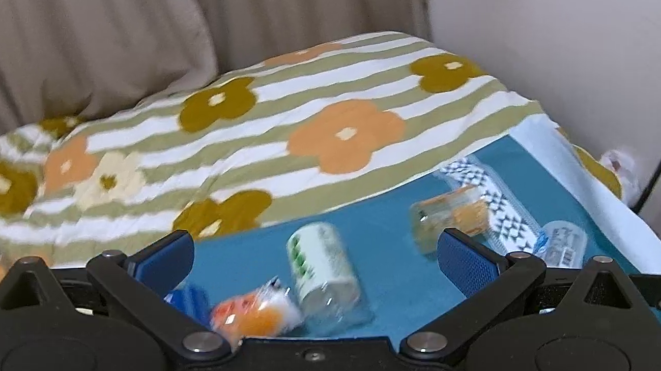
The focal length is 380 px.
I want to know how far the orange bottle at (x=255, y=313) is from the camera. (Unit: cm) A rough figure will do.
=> 34 cm
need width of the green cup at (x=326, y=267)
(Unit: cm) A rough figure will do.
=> 6 cm
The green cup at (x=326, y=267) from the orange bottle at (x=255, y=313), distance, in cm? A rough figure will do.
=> 8 cm
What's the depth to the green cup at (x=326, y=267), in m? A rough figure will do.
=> 0.36 m
